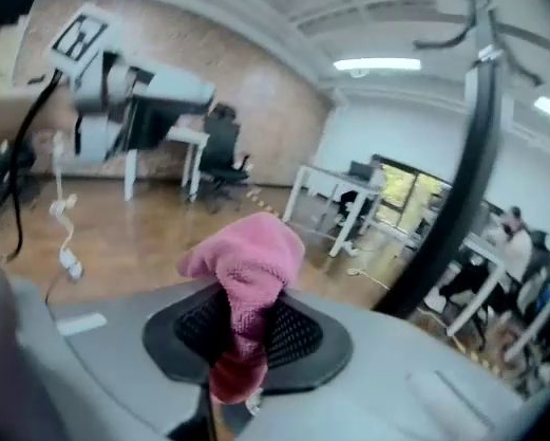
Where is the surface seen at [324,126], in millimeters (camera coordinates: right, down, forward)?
(1301, -2293, 3532)

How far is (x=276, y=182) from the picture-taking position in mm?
3411

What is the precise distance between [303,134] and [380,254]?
273.5cm

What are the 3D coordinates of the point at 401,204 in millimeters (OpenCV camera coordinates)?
(2658, -250, 2954)

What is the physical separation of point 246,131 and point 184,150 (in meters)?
1.065

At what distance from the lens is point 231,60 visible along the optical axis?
1527mm

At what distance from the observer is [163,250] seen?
0.938 meters

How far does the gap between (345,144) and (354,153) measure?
0.311 m

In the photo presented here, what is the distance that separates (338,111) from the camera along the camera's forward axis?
10.215 ft

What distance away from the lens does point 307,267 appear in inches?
52.82

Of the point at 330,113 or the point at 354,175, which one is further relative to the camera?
the point at 330,113

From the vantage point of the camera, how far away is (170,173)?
186.3 centimetres

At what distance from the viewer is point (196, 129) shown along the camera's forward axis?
5.923 feet

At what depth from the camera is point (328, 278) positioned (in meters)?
1.274

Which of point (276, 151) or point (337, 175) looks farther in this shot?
point (276, 151)

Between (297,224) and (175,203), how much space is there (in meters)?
1.473

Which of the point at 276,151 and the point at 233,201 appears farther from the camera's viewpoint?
the point at 276,151
